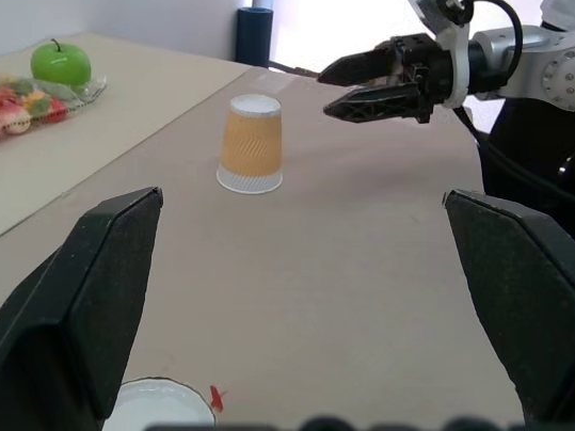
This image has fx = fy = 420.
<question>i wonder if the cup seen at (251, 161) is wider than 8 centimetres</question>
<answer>No</answer>
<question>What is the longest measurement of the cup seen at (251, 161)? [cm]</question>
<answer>10.3 centimetres</answer>
